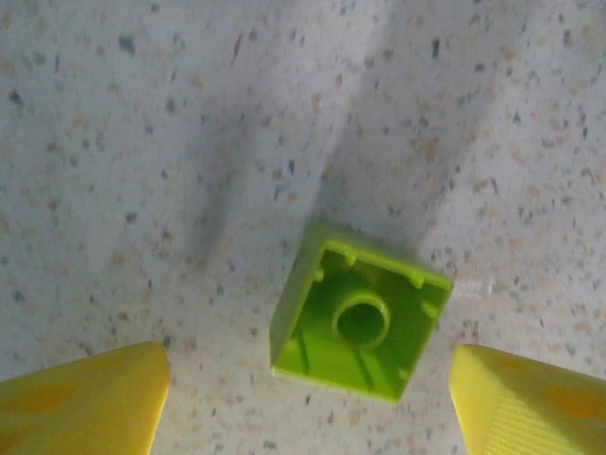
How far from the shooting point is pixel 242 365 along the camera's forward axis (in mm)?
103

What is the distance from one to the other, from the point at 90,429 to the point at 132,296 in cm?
3.8

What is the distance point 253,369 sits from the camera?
0.104 meters

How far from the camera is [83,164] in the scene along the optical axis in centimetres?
8.7

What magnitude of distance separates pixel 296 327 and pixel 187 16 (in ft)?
0.251

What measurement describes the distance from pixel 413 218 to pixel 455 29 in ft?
0.157

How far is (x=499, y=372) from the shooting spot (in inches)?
2.88

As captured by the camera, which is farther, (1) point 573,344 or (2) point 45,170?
(1) point 573,344

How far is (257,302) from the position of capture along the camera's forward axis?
0.328ft

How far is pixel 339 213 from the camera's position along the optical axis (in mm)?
97

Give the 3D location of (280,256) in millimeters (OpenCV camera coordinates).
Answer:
(-6, 8, 98)

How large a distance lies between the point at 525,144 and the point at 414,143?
3.1 cm

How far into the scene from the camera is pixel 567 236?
0.106 meters

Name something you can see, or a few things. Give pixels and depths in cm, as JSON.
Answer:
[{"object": "green brick", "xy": [355, 314], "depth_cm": 8.9}]

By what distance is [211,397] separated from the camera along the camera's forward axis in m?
0.105

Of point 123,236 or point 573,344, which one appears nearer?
point 123,236

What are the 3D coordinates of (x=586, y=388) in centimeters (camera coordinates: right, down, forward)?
(5.3, 3.0, 6.8)
